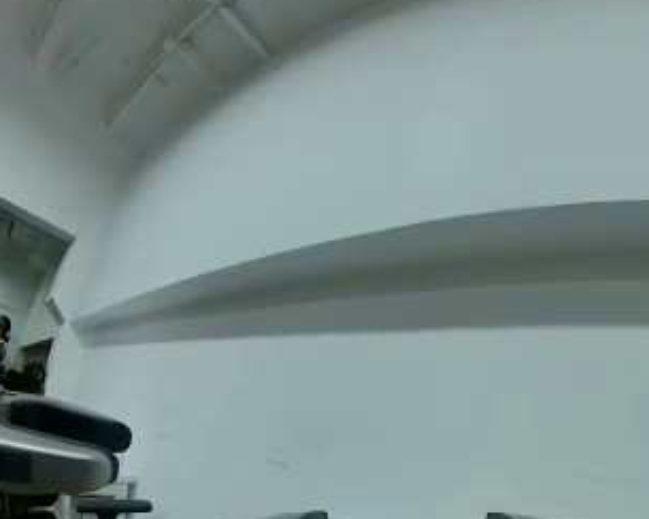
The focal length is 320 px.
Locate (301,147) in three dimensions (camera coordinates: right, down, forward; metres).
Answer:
(-0.079, -0.353, 1.060)

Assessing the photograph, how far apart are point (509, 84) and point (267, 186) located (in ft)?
2.397

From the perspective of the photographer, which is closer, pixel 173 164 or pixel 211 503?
pixel 211 503

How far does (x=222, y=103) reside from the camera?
2.080 meters

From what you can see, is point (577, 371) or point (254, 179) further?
point (254, 179)

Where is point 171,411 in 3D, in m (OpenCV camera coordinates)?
(-0.594, 0.523, 1.089)

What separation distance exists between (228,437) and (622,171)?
1.126 metres

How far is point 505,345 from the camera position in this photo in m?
0.527

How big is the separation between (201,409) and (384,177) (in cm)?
89.2

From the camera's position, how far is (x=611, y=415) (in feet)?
1.139

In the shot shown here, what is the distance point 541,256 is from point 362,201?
40.3 cm

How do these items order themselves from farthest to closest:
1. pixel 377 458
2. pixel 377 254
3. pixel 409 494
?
pixel 377 254 > pixel 377 458 > pixel 409 494

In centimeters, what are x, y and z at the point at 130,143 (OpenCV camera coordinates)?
(-179.1, -112.7, 295.3)

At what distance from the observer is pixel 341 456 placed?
0.609 m

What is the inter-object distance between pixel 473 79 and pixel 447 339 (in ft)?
2.226

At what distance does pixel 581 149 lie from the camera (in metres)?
0.485

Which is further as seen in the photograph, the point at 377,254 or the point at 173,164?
the point at 173,164

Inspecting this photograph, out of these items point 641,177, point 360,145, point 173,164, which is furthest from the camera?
point 173,164

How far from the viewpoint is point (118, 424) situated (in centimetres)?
22.0

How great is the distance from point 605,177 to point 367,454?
2.302 ft

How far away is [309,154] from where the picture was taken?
100.3 centimetres

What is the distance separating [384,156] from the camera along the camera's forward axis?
0.785m

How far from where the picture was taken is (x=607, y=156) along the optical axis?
447mm
